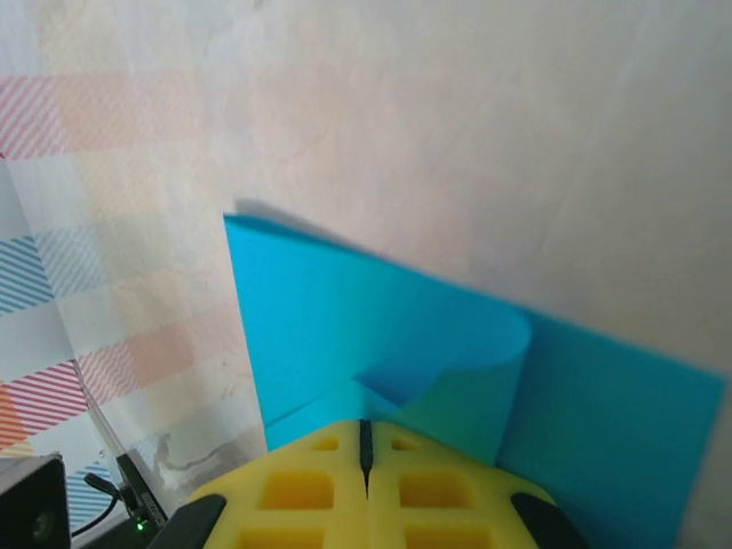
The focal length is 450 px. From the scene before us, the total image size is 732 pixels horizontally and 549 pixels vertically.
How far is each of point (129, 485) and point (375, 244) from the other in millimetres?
466

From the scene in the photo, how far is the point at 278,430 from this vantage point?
128mm

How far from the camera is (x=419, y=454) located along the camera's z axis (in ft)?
0.244

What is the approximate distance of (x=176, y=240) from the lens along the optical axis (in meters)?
0.148

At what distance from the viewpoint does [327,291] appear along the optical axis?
3.47 inches

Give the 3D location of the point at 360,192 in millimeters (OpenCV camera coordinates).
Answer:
(0, -14, 75)

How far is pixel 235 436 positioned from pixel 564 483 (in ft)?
0.436

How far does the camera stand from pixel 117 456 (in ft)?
1.482

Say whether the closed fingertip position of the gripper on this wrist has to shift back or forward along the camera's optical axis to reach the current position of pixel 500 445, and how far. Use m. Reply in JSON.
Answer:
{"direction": "back", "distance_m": 0.025}

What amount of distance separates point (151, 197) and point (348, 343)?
0.339 feet

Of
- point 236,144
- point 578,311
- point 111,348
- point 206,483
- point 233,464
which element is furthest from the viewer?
point 111,348

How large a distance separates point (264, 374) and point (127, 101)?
9.8 cm

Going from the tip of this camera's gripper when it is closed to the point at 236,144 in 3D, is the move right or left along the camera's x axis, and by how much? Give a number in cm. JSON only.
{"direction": "left", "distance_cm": 2.9}

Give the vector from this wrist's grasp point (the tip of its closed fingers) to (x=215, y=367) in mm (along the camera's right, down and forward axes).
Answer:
(-53, -3, 65)

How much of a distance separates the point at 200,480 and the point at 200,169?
0.604ft

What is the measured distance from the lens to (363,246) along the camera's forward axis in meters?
0.079

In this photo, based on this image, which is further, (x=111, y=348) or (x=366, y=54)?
(x=111, y=348)

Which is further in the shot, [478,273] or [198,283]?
[198,283]

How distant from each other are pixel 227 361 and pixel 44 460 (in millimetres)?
77

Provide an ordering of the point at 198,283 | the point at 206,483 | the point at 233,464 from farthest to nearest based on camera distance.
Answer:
the point at 206,483
the point at 233,464
the point at 198,283

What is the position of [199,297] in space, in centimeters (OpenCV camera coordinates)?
(-5.3, 0.7, 14.9)

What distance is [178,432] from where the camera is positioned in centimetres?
23.6

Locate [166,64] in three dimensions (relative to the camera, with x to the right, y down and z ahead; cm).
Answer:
(-5.0, -5.4, 11.4)

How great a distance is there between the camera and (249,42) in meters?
0.085

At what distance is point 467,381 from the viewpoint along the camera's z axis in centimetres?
6.9

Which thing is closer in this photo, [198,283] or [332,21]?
[332,21]

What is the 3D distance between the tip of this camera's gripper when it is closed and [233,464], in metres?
0.109
